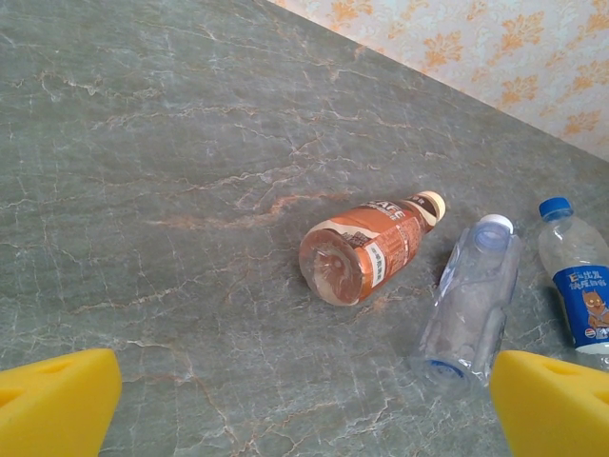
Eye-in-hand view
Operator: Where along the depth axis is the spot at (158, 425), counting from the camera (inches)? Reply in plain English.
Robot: The spot at (158, 425) is at a depth of 7.9 inches.
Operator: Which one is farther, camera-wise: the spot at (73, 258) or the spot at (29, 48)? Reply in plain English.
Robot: Of the spot at (73, 258) and the spot at (29, 48), the one sitting further away is the spot at (29, 48).
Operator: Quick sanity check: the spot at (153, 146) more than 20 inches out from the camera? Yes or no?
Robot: no
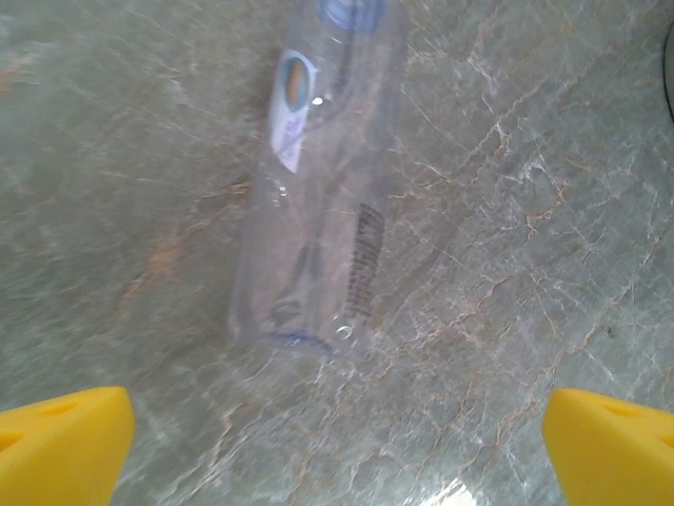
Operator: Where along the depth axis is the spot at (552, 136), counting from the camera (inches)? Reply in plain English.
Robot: The spot at (552, 136) is at a depth of 9.9 inches.
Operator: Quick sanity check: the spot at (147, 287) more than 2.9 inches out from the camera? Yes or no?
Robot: yes
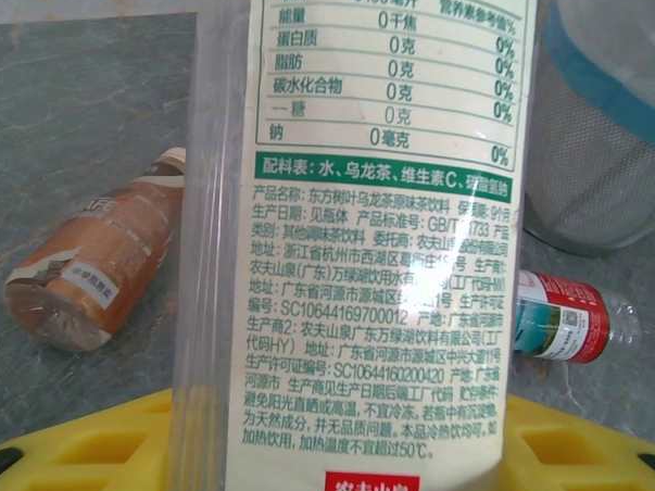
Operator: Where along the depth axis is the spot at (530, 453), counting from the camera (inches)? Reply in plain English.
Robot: The spot at (530, 453) is at a depth of 2.5 inches.
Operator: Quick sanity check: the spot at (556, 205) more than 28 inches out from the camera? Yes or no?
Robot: no
